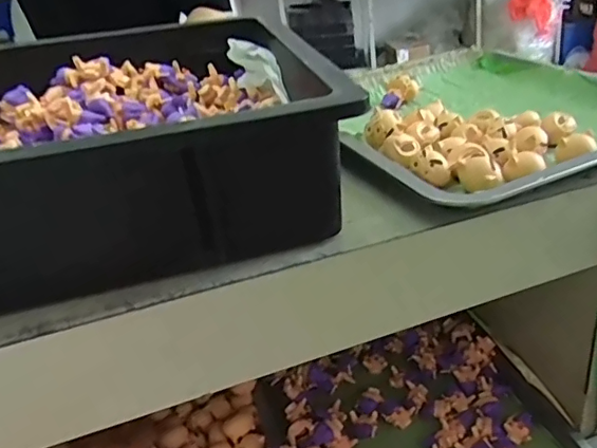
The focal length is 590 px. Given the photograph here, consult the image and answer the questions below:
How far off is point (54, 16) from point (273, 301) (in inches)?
34.22

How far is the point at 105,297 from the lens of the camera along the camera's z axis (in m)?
0.342

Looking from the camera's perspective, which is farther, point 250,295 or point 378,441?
point 378,441

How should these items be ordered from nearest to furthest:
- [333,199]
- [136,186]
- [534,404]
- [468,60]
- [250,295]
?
[136,186] → [333,199] → [250,295] → [534,404] → [468,60]

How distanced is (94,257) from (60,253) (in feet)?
0.054

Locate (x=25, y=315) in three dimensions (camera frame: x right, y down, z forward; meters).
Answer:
(-0.145, 0.050, 0.341)

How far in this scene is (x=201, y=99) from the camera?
0.553 meters

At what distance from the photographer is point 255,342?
0.447 m

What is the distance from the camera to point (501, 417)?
21.26 inches

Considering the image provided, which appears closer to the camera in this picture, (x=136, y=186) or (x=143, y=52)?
(x=136, y=186)

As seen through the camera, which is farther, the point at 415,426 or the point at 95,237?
the point at 415,426

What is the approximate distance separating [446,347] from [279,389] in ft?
0.608

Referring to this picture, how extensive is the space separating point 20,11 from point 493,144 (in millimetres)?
992

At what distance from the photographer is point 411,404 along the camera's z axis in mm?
577

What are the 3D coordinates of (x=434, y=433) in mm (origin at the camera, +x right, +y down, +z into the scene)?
(127, 196, 536)

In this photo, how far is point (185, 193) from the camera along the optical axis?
0.320 m

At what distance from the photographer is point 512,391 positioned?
1.862 ft

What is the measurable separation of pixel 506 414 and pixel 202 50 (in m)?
0.442

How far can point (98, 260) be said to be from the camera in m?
0.342

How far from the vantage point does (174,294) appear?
34.2cm

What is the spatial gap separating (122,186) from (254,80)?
0.232 metres

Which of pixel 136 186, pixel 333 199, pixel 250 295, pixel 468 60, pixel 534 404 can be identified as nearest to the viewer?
pixel 136 186

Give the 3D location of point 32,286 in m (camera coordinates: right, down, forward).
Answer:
(-0.142, 0.034, 0.342)
